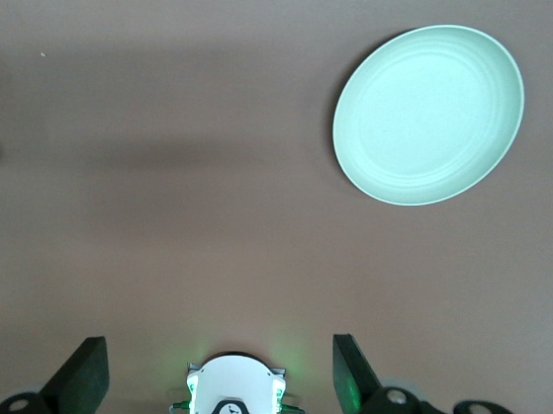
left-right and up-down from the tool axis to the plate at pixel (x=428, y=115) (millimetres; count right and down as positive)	244, -133
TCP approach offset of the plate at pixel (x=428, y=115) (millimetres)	329
